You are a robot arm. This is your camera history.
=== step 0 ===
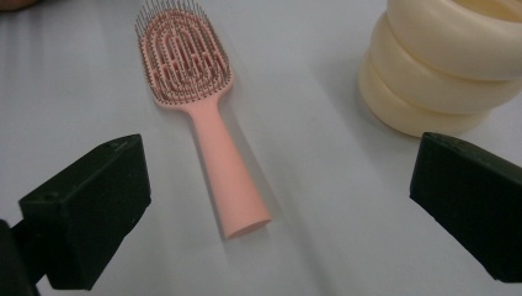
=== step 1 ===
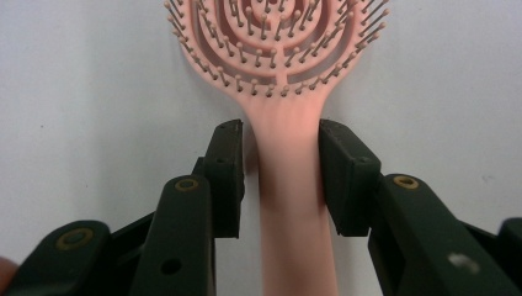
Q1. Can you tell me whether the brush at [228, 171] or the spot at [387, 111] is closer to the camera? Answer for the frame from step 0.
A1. the brush at [228, 171]

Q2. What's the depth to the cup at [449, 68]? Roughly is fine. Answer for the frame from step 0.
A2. approximately 15 cm

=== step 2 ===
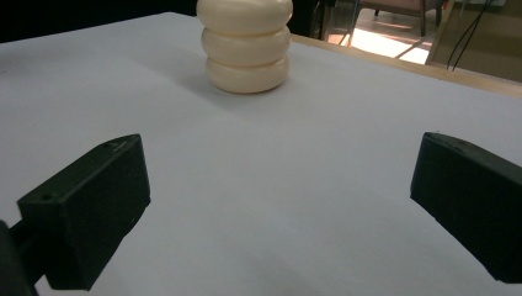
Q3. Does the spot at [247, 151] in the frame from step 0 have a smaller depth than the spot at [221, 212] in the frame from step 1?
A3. no

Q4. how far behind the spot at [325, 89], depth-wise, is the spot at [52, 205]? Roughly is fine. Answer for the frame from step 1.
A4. approximately 3 cm

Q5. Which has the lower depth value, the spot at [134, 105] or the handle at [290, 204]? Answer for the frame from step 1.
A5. the handle at [290, 204]

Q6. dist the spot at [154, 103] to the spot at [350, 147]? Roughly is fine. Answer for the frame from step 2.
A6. approximately 21 cm

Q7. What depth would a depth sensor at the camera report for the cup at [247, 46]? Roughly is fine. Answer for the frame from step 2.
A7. approximately 28 cm

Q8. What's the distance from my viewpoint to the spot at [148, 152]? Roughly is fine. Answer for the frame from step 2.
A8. approximately 23 cm

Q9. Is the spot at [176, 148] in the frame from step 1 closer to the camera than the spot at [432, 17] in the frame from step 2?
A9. yes

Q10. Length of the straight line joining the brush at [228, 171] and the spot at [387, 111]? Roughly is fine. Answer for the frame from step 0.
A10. approximately 13 cm

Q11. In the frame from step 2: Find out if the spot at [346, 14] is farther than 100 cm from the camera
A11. yes

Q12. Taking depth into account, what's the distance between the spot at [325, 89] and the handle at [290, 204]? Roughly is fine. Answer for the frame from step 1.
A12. approximately 4 cm

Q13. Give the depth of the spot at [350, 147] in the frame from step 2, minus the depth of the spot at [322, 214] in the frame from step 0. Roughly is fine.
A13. 4 cm

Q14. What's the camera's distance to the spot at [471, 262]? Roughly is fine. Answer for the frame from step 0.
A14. approximately 17 cm

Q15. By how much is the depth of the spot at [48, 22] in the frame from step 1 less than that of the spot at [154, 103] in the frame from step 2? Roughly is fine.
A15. 19 cm

